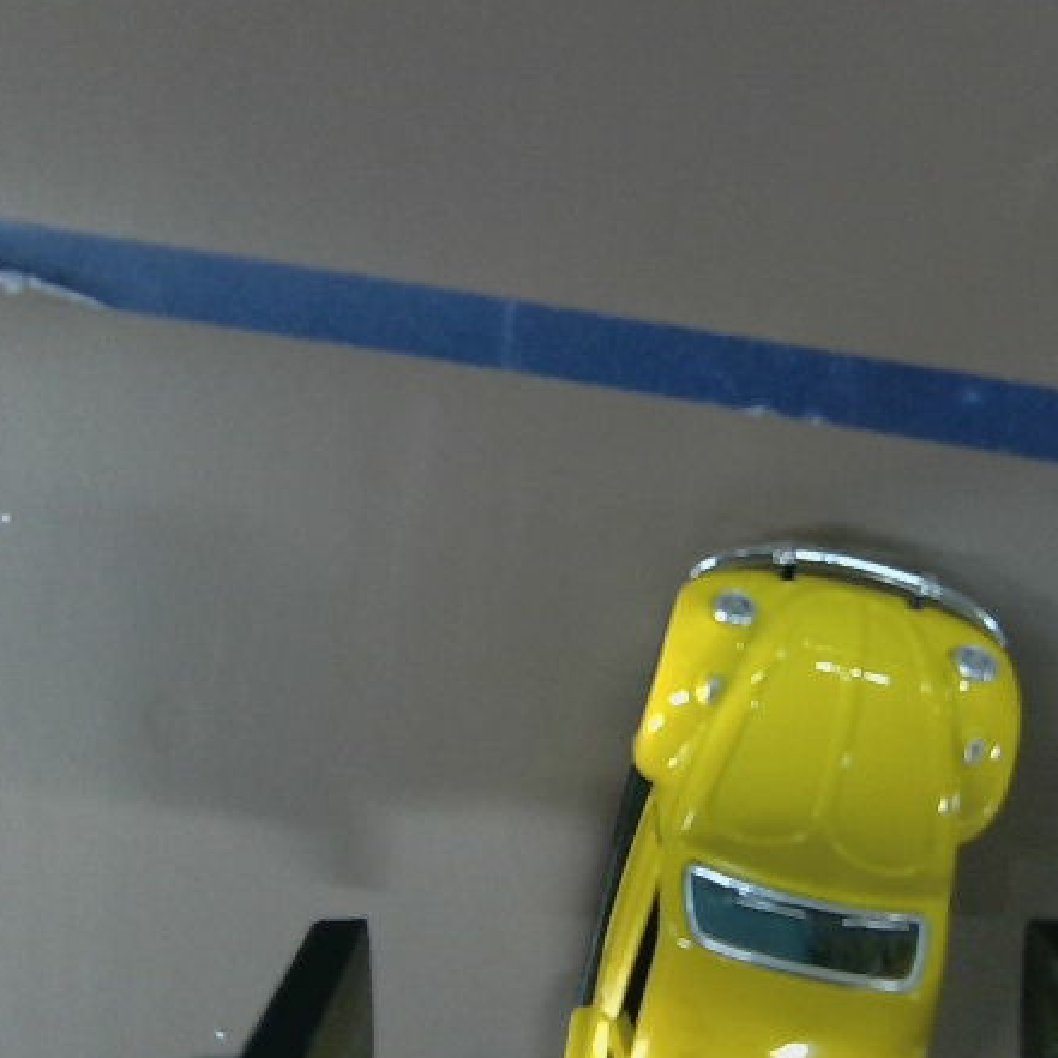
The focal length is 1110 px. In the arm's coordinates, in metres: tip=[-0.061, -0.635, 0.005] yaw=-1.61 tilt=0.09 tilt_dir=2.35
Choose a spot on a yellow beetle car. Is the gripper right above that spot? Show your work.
Yellow beetle car: at (828, 737)
Where the gripper would land: (689, 949)
Error right in the image ≈ 0.015 m
Error up in the image ≈ 0.041 m
Image right, in the arm's axes = (cos(yaw), sin(yaw)) = (cos(-1.61), sin(-1.61)) = (-0.039, -0.999)
Image up, in the arm's axes = (-sin(yaw), cos(yaw)) = (0.999, -0.039)
Move = error right × image right + error up × image up = 0.015 × (-0.039, -0.999) + 0.041 × (0.999, -0.039) = (0.040, -0.017) m
Target = tip + move = (-0.061, -0.635) + (0.040, -0.017) = (-0.021, -0.652) m
Length of the move = √(0.040² + (-0.017)²) = 0.043 m
Lined up (within 0.02 m)? 0.043 ≥ 0.02, so no
